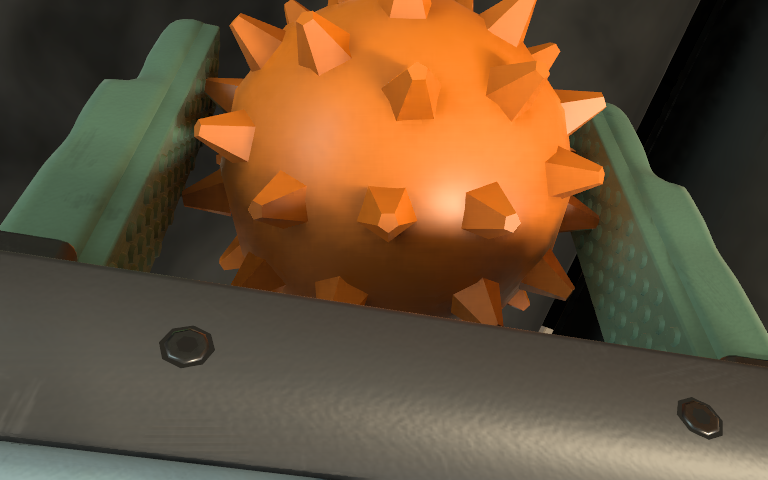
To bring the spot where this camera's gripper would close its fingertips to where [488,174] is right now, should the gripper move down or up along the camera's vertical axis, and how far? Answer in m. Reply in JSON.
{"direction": "down", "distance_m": 0.021}

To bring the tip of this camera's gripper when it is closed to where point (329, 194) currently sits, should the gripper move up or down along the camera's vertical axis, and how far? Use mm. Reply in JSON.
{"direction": "down", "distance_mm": 24}

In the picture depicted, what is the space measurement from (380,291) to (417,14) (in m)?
0.045

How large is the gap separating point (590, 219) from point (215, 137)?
2.81 inches

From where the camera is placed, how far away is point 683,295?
10.2 centimetres

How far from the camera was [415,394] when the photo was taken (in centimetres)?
6.1

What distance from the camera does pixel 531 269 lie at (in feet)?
0.380

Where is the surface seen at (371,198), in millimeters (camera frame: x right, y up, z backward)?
(-2, 6, -96)

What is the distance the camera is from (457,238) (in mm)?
101

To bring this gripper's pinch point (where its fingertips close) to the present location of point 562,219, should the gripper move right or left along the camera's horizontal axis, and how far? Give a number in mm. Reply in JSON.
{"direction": "right", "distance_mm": 30}

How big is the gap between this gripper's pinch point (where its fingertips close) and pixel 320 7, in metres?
0.074

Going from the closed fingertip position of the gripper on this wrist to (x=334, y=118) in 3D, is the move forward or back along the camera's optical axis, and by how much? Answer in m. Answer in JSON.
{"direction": "back", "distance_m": 0.050}

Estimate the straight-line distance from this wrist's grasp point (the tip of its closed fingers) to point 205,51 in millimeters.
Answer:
44

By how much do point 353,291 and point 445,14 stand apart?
4.7 cm

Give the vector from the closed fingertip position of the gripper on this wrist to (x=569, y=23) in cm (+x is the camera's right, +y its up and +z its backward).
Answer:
(5.8, 4.0, -6.8)

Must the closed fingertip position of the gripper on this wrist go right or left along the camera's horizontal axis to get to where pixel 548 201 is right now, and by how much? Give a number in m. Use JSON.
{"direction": "right", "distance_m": 0.024}

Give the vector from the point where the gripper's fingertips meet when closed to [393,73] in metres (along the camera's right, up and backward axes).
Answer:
(-0.002, -0.006, 0.050)

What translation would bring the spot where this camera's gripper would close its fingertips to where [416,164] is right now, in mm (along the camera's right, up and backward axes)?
(2, -20, 52)

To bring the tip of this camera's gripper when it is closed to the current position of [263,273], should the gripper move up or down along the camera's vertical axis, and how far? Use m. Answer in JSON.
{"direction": "down", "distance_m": 0.037}

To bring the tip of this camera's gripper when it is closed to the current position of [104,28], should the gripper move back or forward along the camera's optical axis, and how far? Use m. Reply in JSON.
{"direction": "forward", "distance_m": 0.052}
